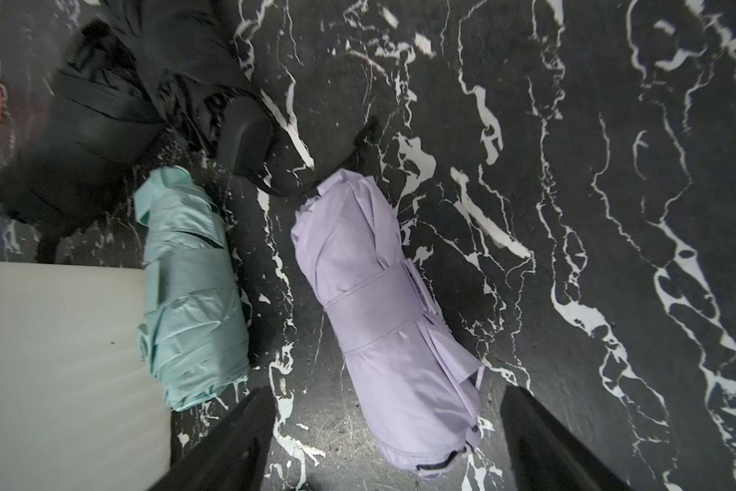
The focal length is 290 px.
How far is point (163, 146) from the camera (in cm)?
27.0
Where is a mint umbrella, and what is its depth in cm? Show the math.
Position in the image: (191, 298)
Endpoints: (159, 167), (206, 401)
Size in the image = sqrt((206 - 159)^2 + (401 - 167)^2) = 239 px
Actual size: about 16.7 cm
Depth = focal length * actual size / size in the image = 290 * 16.7 / 239 = 20.3 cm
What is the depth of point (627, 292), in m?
0.172
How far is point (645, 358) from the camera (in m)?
0.168
